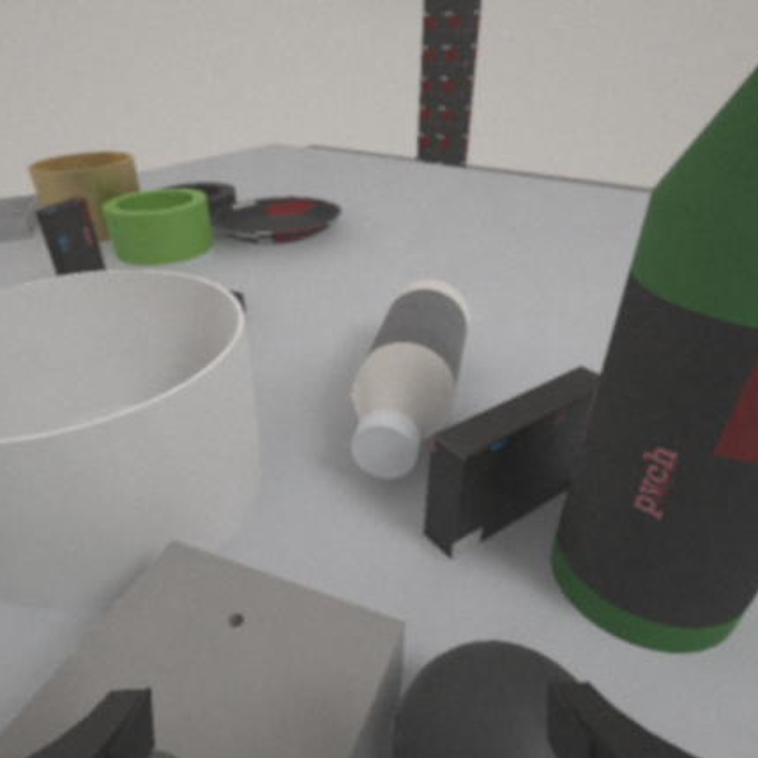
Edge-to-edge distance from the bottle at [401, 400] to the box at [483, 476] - 2 cm
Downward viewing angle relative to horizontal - 31°
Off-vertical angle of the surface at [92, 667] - 90°
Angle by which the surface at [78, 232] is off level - 90°
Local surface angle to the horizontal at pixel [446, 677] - 38°
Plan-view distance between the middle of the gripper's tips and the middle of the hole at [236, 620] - 6 cm
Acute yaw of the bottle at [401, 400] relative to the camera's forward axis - 12°
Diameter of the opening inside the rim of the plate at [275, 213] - 13 cm
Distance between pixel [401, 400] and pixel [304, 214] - 46 cm
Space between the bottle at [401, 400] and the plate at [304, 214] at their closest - 23 cm
